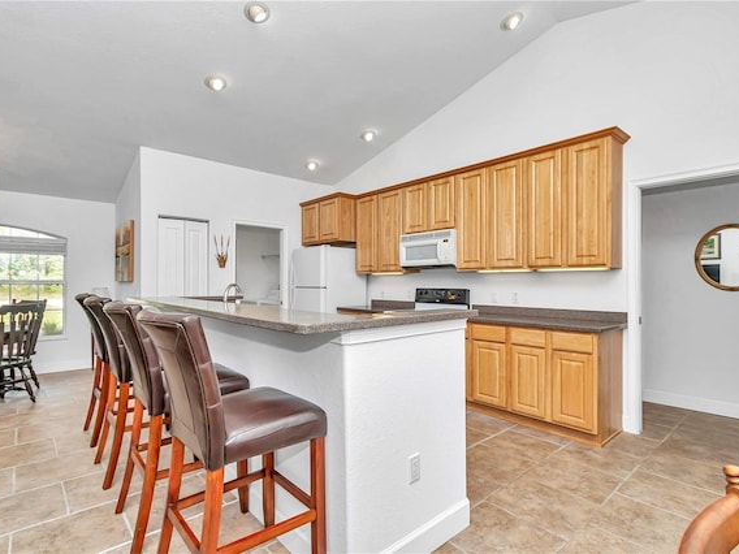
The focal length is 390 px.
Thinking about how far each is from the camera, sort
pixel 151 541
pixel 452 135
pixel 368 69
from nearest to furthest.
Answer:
pixel 151 541 → pixel 368 69 → pixel 452 135

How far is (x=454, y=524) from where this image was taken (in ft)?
6.24

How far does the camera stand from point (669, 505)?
220 cm

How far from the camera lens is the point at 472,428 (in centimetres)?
340

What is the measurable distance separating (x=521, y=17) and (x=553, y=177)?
1.48 metres

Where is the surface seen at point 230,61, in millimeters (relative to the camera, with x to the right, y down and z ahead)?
(-1212, -1881, 3362)

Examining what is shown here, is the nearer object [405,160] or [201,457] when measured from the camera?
[201,457]

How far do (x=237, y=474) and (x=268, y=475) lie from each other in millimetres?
419

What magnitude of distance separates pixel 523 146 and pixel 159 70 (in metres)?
3.51

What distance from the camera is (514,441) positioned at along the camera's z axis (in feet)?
10.2

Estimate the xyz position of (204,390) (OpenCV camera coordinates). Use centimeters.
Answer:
(-53, 37, 124)

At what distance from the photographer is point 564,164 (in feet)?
11.2

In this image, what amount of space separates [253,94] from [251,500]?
3.52 m

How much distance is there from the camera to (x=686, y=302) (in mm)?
3944

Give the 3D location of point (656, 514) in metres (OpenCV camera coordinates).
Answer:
(1.54, 1.27, 2.11)

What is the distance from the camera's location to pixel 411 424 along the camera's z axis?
1.72 m

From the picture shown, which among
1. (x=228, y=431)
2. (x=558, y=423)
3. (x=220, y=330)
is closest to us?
(x=228, y=431)

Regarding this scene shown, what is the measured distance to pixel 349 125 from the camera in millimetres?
4668

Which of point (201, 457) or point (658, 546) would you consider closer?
point (201, 457)

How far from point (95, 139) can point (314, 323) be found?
14.2 ft

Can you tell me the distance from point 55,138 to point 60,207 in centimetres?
195

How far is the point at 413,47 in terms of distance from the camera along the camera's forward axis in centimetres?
359

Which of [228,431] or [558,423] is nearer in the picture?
[228,431]
